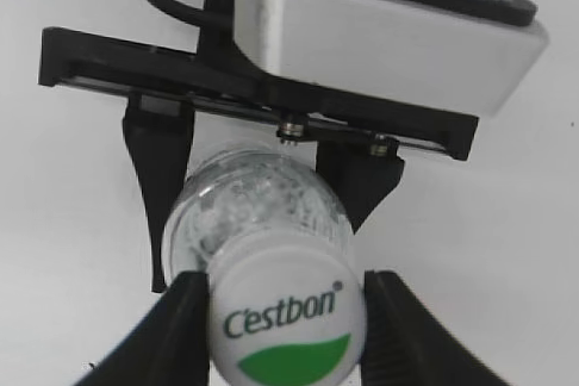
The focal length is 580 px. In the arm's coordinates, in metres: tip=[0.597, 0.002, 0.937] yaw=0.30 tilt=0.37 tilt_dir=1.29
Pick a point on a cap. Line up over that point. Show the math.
Cap: at (287, 330)
Where the gripper would land: (288, 317)
Offset right in the image ≈ -0.004 m
Offset up in the image ≈ 0.002 m
Image right, in the arm's axes = (cos(yaw), sin(yaw)) = (cos(0.30), sin(0.30)) = (0.955, 0.296)
Image up, in the arm's axes = (-sin(yaw), cos(yaw)) = (-0.296, 0.955)
Move = offset right × image right + offset up × image up = -0.004 × (0.955, 0.296) + 0.002 × (-0.296, 0.955) = (-0.004, 0.001) m
Target = tip + move = (0.597, 0.002) + (-0.004, 0.001) = (0.593, 0.003) m
Distance to move = √((-0.004)² + 0.001²) = 0.004 m
Lined up before the move (within 0.02 m)? 0.004 < 0.02, so yes
